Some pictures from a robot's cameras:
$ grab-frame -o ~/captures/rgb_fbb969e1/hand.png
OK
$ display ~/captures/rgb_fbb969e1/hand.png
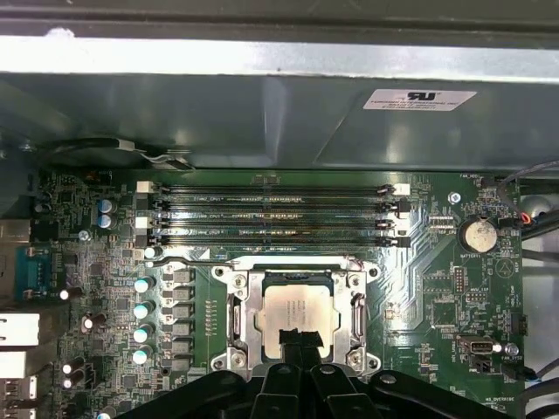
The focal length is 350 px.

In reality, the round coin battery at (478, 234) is 2.4 cm wide.
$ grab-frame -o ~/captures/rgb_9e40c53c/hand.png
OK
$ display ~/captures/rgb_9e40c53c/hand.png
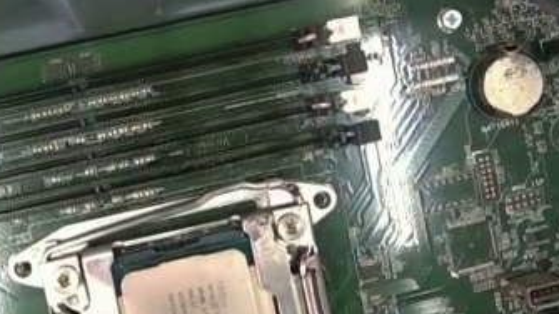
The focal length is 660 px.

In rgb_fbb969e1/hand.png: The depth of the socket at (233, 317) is 20.8 cm.
